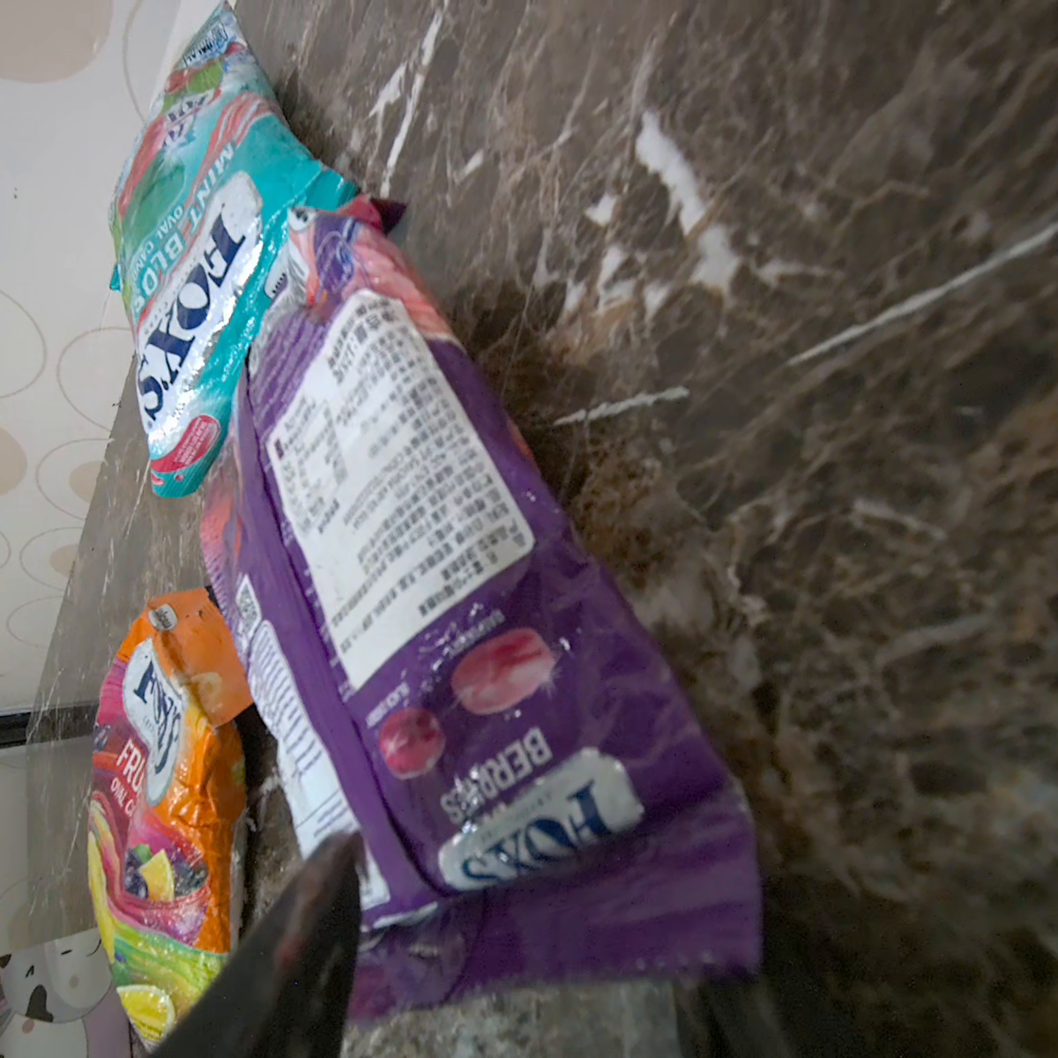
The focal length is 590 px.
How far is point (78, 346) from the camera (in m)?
0.434
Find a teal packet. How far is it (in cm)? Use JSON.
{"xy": [216, 178], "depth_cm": 20.0}
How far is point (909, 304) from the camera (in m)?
0.078
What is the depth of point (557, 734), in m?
0.093
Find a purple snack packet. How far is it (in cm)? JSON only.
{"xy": [469, 699], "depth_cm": 10.1}
